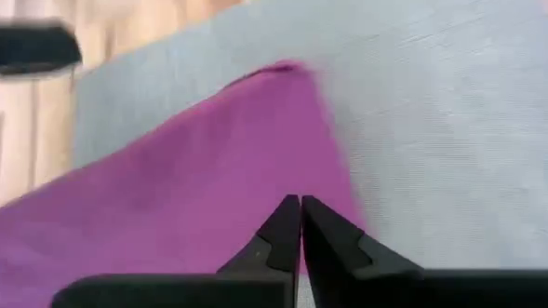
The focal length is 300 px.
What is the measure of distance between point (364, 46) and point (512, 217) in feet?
0.453

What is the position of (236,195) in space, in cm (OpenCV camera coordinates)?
(-2.5, 2.9, 20.7)

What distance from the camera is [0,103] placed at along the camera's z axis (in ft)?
1.004

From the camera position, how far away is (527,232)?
0.522 feet

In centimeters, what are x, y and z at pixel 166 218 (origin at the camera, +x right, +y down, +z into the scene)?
(-7.7, 4.6, 21.5)

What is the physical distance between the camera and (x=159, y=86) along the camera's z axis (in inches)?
10.04

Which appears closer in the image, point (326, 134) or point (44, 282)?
point (326, 134)

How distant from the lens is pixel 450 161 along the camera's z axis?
0.179m

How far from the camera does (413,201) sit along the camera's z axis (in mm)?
178

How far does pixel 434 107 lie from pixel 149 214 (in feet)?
0.679

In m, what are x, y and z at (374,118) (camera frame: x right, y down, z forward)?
(0.066, -0.023, 0.198)

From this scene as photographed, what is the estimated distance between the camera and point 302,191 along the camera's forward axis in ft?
0.644

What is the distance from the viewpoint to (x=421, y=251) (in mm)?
170

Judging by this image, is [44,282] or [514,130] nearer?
[514,130]

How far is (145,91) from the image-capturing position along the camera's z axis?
258 mm

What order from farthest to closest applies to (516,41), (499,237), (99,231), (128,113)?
(128,113) > (99,231) > (516,41) > (499,237)

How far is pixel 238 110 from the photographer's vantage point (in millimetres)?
220

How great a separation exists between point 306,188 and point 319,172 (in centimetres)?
1.3

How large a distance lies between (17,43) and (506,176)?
25.8 cm

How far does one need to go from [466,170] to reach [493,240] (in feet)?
0.131

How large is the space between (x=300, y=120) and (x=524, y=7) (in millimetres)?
158

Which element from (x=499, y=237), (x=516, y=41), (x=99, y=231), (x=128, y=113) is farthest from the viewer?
(x=128, y=113)
